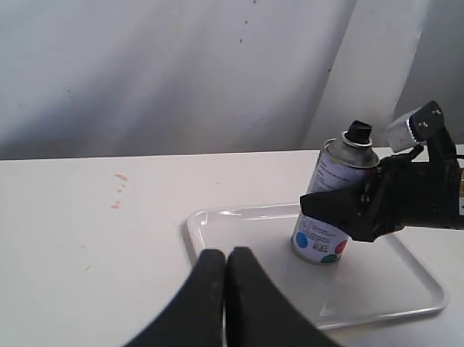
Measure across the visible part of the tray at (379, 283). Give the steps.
True span ~ 30.9 cm
Opposite edges: (186, 228), (443, 308)
Span in pixels = sqrt((443 - 186)**2 + (308 - 228)**2) = 269 px
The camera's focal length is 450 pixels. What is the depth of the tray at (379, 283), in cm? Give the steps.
Distance from the camera = focal length * true span / span in pixels = 450 * 30.9 / 269 = 51.7 cm
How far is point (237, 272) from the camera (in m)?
0.100
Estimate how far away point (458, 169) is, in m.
0.388
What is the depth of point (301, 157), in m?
0.805
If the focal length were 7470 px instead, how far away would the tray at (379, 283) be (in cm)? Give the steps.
Distance from the camera = focal length * true span / span in pixels = 7470 * 30.9 / 269 = 858.1 cm
